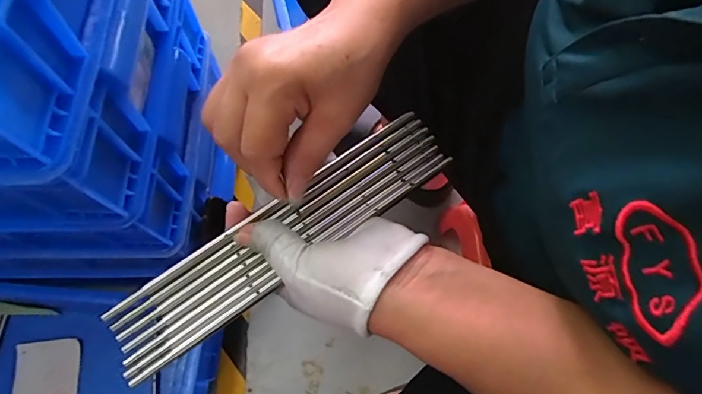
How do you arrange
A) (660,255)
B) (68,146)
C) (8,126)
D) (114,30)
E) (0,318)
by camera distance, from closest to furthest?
(660,255)
(8,126)
(68,146)
(114,30)
(0,318)

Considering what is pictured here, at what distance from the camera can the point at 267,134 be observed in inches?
9.39

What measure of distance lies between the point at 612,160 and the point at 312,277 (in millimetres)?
158

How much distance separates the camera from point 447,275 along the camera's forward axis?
25.2 centimetres

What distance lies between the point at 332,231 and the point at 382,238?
4.8cm

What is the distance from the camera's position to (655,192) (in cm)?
15.5

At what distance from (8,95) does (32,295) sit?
1.378ft

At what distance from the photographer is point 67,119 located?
29.7cm

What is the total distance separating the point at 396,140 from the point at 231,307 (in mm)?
166

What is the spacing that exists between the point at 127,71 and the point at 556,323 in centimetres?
36.8

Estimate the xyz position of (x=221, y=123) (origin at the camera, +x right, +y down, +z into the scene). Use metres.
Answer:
(-0.075, -0.042, 0.254)

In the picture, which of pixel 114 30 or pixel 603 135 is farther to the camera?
pixel 114 30

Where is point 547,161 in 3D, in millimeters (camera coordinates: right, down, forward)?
(101, -18, 226)

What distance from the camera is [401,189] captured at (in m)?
0.314

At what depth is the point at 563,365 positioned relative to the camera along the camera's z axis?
0.744 feet

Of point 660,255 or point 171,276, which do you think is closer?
point 660,255

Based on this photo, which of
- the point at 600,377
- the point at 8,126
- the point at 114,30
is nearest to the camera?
the point at 600,377

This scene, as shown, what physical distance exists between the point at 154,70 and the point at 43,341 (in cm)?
45.2

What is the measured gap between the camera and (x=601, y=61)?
0.184m

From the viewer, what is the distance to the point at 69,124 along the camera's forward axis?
298mm

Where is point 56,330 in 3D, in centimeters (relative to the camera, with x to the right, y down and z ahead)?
(-42.5, 19.2, 63.5)

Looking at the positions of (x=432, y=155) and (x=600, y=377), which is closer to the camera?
(x=600, y=377)

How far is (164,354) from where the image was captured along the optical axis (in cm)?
26.7
